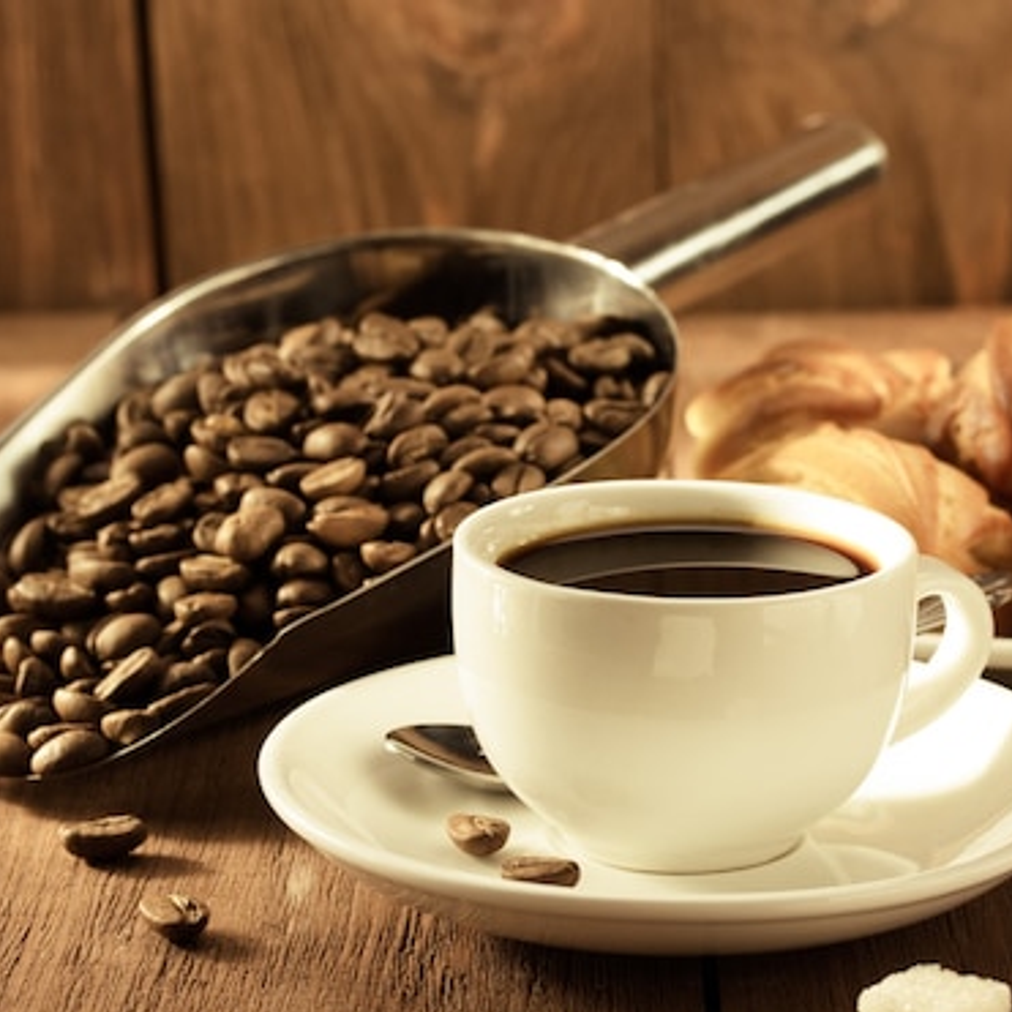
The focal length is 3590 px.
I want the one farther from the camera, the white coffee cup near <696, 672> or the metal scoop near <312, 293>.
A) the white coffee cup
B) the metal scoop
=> B
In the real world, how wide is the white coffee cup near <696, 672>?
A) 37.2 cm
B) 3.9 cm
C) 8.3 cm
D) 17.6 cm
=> C
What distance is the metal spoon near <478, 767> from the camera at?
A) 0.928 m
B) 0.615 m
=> B
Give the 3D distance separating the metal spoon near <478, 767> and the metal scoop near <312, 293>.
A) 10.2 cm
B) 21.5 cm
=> B
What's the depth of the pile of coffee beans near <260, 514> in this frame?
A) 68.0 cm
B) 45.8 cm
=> A
